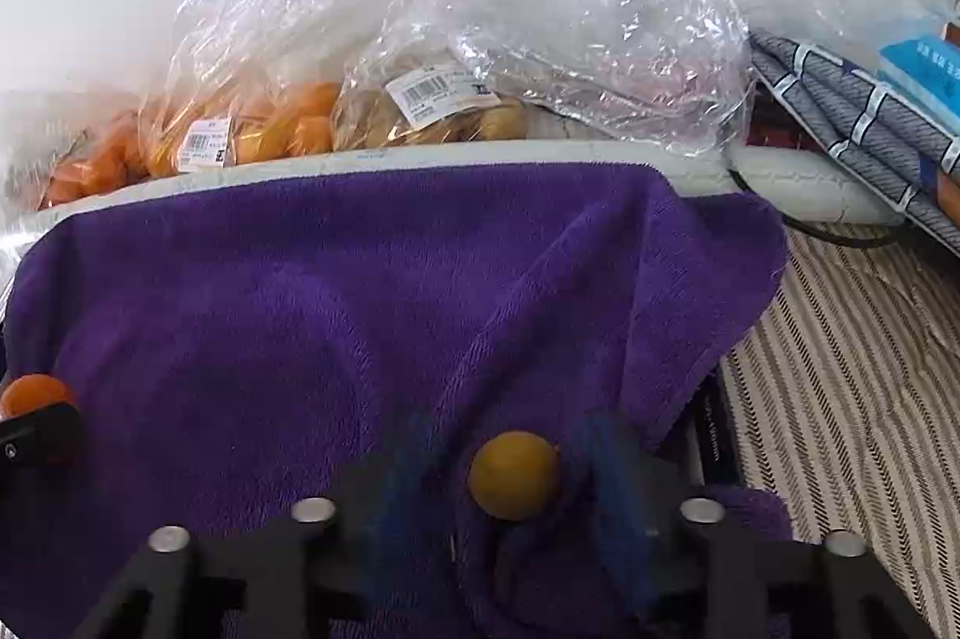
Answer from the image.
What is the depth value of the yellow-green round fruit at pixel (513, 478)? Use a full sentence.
The depth of the yellow-green round fruit at pixel (513, 478) is 11.7 cm.
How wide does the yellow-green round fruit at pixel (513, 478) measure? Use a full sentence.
The yellow-green round fruit at pixel (513, 478) is approximately 2.3 cm in width.
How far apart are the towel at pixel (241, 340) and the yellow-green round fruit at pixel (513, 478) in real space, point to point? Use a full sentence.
The distance separating the towel at pixel (241, 340) and the yellow-green round fruit at pixel (513, 478) is roughly 12.8 cm.
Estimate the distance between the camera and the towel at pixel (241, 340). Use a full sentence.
The range from the camera to the towel at pixel (241, 340) is 17.9 cm.
